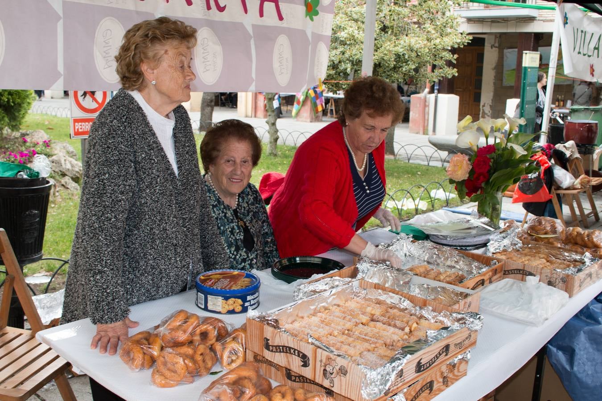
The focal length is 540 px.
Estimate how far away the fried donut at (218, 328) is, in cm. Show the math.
Endpoints: (206, 317), (225, 337)
Actual span ≈ 7.7 cm
Span in pixels = √((225 − 206)² + (337 − 317)²) = 28 px
Distance from the camera = focal length × actual span ÷ span in pixels = 540 × 7.7 ÷ 28 = 148.5 cm
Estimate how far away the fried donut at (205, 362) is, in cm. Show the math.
Endpoints: (202, 343), (202, 376)
Actual span ≈ 8.6 cm
Span in pixels = 376 − 343 = 33 px
Distance from the camera = focal length × actual span ÷ span in pixels = 540 × 8.6 ÷ 33 = 140.7 cm
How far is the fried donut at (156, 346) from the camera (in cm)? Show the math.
Endpoints: (153, 332), (156, 359)
Actual span ≈ 7.1 cm
Span in pixels = √((156 − 153)² + (359 − 332)²) = 27 px
Distance from the camera = focal length × actual span ÷ span in pixels = 540 × 7.1 ÷ 27 = 142.0 cm
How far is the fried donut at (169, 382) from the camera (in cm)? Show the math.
Endpoints: (151, 372), (193, 381)
Actual span ≈ 10.7 cm
Span in pixels = √((193 − 151)² + (381 − 372)²) = 43 px
Distance from the camera = focal length × actual span ÷ span in pixels = 540 × 10.7 ÷ 43 = 134.4 cm
